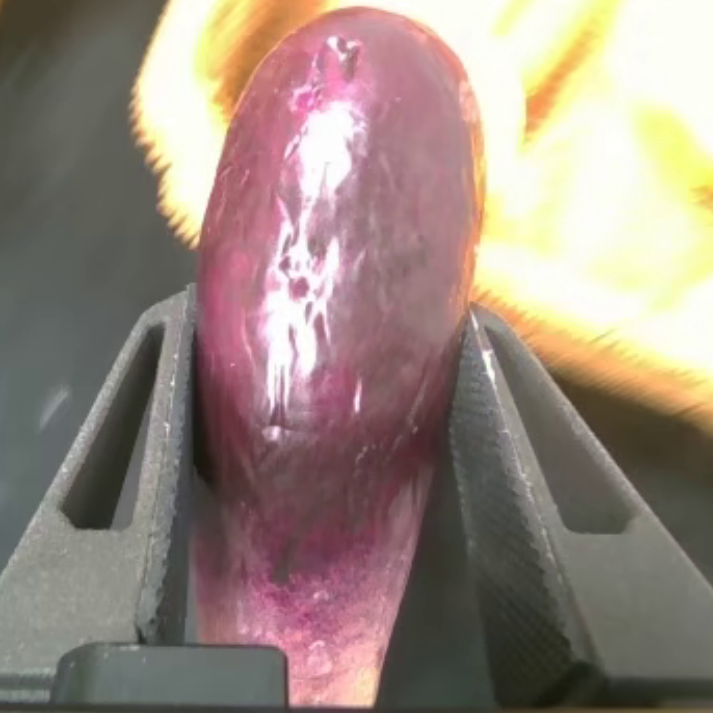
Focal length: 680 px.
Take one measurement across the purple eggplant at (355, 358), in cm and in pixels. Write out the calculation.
Physical size ≈ 4.0 cm
Endpoints: (199, 339), (453, 371)
Size in the image = √((453 - 199)² + (371 - 339)²) = 256 px
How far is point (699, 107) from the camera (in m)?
0.221
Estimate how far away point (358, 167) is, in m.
0.094
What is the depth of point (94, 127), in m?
0.236
